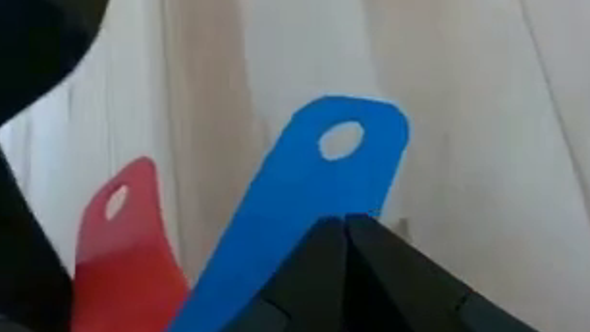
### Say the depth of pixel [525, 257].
Approximately 15.0 centimetres.

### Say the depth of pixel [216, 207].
Approximately 20.0 centimetres.

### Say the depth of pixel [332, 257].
Approximately 8.7 centimetres.

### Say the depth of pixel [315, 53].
Approximately 19.3 centimetres.

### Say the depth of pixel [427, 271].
Approximately 8.2 centimetres.

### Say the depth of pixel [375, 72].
Approximately 18.0 centimetres.

